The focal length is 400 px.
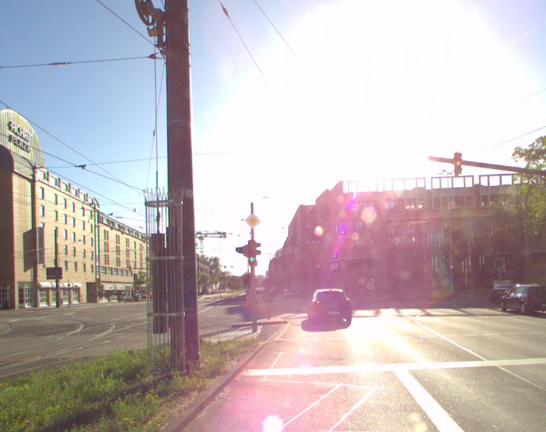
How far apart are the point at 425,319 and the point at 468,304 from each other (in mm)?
11405

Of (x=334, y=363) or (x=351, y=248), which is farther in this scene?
(x=351, y=248)

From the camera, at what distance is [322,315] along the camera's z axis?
616 inches

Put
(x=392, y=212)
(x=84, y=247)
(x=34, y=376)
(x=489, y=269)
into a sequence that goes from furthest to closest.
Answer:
(x=84, y=247), (x=392, y=212), (x=489, y=269), (x=34, y=376)

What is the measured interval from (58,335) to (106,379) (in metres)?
13.3

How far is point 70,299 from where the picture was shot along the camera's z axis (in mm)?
76531

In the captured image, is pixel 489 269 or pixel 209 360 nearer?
pixel 209 360

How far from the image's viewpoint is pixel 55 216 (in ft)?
245

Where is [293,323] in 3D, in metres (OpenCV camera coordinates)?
(0.95, 4.48, 16.58)

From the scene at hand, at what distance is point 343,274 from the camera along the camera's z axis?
226ft

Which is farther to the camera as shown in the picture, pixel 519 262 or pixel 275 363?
pixel 519 262

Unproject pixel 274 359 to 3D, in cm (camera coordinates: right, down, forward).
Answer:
(7, 291, 795)

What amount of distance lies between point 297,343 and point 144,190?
5.47 meters

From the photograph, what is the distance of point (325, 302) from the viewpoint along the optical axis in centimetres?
1575

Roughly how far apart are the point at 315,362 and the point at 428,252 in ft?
205

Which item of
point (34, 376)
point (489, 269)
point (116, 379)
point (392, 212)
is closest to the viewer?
point (116, 379)

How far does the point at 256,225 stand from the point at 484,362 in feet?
30.6

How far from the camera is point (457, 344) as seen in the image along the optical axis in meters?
9.05

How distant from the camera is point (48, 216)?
72.0 m

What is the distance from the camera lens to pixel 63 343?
564 inches

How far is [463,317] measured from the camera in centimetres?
1648

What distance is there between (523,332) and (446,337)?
8.84 feet

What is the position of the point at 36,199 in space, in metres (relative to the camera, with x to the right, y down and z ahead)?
(-36.12, -1.98, 69.32)
